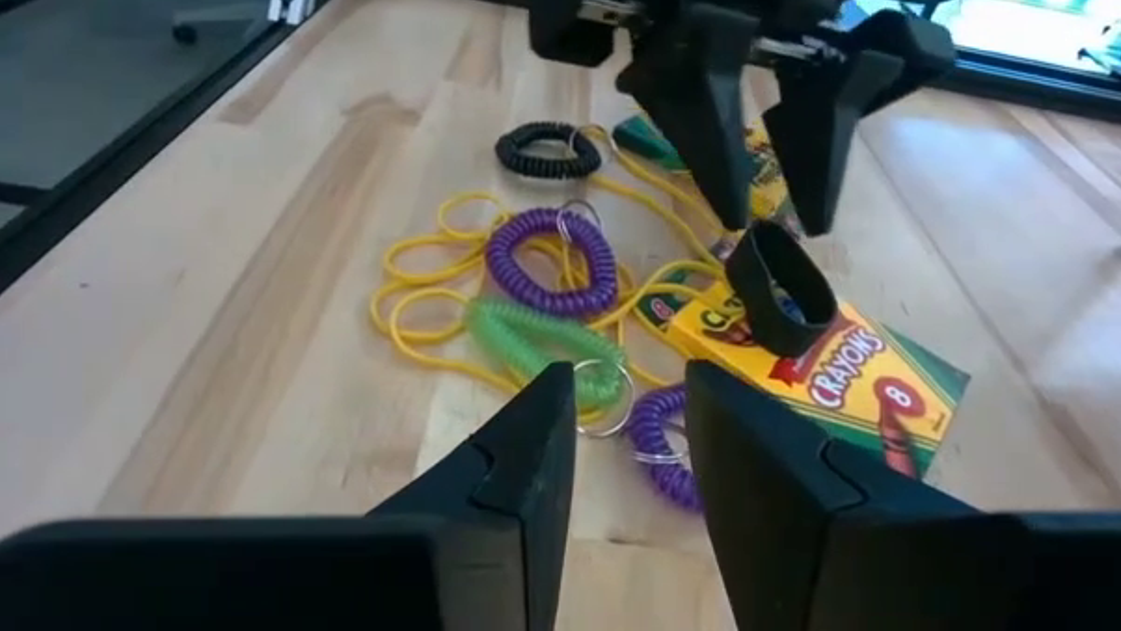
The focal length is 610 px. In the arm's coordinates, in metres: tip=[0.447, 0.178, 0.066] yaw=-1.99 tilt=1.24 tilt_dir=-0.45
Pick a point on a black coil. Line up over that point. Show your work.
Black coil: pixel (548, 147)
Going straight down, the gripper lands at: (591, 591)
Offset right in the picture ≈ -0.023 m
Offset up in the picture ≈ 0.217 m
Picture right, in the arm's axes = (cos(yaw), sin(yaw)) = (cos(-1.99), sin(-1.99)) = (-0.407, -0.913)
Picture up, in the arm's axes = (-sin(yaw), cos(yaw)) = (0.913, -0.407)
Move = offset right × picture right + offset up × picture up = -0.023 × (-0.407, -0.913) + 0.217 × (0.913, -0.407) = (0.207, -0.067) m
Target = tip + move = (0.447, 0.178) + (0.207, -0.067) = (0.654, 0.111) m
Length of the move = √(0.207² + (-0.067)²) = 0.218 m
Lined up already (within 0.02 m)? 0.218 ≥ 0.02, so no
